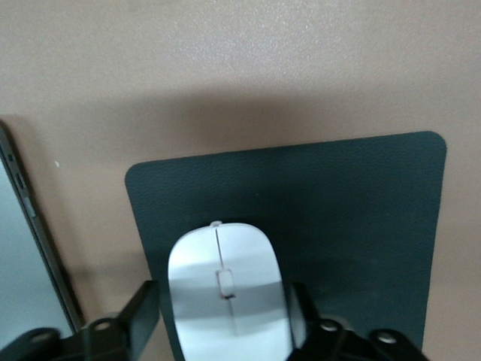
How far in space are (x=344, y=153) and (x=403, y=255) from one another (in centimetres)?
7.2

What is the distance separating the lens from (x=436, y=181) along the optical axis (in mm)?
148

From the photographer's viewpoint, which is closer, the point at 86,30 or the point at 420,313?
the point at 86,30

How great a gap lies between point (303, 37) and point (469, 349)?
22.0 centimetres

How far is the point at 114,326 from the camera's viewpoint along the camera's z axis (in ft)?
0.36

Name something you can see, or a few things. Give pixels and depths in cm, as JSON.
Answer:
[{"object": "black mat", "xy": [361, 226], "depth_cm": 15.8}, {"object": "white mouse", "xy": [225, 302], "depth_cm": 14.7}]

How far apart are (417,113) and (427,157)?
0.02 meters

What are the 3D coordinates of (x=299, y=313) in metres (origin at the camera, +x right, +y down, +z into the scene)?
(0.024, 0.055, 0.122)

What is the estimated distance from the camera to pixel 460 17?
122 millimetres

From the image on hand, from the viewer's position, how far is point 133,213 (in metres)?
0.16

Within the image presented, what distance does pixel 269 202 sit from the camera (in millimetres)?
154

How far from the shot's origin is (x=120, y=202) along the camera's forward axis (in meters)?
0.16

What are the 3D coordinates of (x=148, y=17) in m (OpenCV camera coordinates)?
(-0.041, -0.071, 0.124)

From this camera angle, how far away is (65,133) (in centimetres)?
14.3

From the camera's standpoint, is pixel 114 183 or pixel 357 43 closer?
pixel 357 43

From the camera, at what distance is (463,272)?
16.8cm

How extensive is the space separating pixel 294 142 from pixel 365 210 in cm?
5.4

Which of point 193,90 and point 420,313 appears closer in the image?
point 193,90
